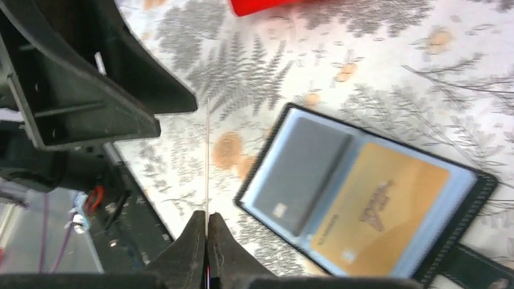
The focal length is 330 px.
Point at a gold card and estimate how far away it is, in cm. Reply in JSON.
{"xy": [395, 183], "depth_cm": 20.5}
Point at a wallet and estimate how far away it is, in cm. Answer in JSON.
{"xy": [366, 201], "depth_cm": 21.5}
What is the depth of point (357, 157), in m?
0.226
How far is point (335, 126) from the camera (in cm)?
24.3
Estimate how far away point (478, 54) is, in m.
0.198
